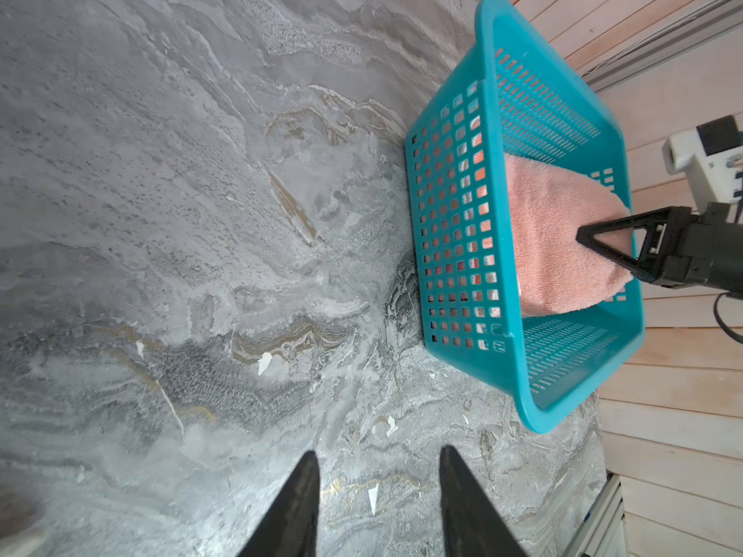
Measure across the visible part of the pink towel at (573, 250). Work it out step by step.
Physical span ≈ 14.9 cm
Opposite edges: (565, 169), (580, 308)
Span in pixels = √((580 − 565)² + (308 − 169)²) = 140 px
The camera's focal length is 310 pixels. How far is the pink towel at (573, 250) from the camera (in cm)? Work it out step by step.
Depth = focal length × physical span / span in pixels = 310 × 14.9 / 140 = 33.0 cm
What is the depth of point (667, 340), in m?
0.57
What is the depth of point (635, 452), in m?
0.61
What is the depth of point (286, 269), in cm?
20.4
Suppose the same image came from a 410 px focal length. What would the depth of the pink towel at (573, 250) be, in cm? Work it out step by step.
Depth = focal length × physical span / span in pixels = 410 × 14.9 / 140 = 43.6 cm
